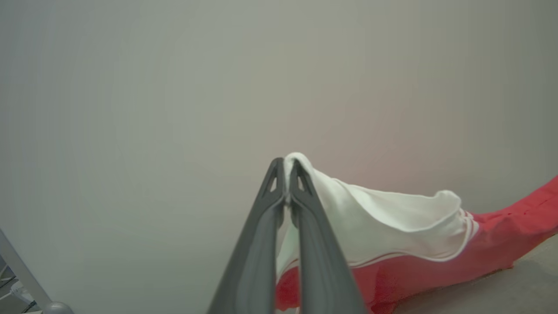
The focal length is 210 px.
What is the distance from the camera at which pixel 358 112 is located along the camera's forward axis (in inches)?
11.97

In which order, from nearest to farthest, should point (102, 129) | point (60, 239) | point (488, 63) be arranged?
point (102, 129), point (488, 63), point (60, 239)

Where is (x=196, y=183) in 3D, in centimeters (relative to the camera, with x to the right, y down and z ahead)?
(-12.2, 5.2, 31.7)

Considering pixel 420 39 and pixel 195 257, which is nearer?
pixel 420 39

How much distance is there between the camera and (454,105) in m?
0.32

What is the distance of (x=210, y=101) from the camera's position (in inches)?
10.87

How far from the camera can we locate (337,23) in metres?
0.26

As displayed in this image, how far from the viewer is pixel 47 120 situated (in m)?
0.26

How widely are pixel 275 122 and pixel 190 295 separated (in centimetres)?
37.3

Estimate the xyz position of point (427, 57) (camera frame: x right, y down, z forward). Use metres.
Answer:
(0.204, -0.125, 0.286)

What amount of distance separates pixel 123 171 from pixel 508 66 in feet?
1.93

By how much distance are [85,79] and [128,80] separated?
5.1 centimetres

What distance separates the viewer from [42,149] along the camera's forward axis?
27.3cm

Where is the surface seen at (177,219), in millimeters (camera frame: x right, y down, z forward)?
(-161, 112, 335)

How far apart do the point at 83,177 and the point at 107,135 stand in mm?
80

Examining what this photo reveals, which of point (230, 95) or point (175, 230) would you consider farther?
point (175, 230)

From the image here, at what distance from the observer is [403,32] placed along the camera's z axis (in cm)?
27.2

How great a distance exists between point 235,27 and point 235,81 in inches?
2.43

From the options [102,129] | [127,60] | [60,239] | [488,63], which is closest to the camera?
[127,60]

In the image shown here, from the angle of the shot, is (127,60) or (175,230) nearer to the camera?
(127,60)

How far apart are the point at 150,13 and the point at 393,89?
320mm

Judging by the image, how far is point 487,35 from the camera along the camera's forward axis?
28.4cm

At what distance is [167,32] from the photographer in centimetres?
24.2
